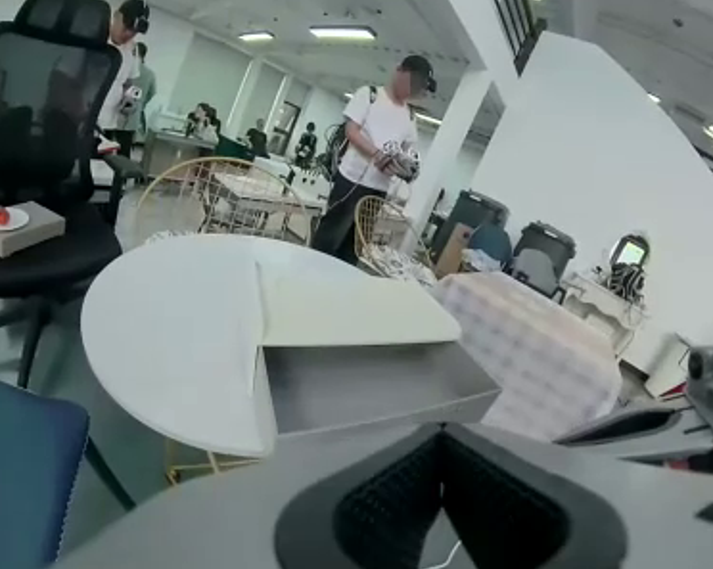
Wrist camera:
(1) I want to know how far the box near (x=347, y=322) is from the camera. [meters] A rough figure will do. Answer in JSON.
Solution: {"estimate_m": 0.3}
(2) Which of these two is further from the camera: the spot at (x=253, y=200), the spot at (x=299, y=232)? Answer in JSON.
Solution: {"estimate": "spot at (x=299, y=232)"}
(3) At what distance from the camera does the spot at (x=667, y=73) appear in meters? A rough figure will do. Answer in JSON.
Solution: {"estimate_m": 3.0}
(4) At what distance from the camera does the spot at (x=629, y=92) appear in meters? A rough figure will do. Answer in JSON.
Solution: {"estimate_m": 2.1}
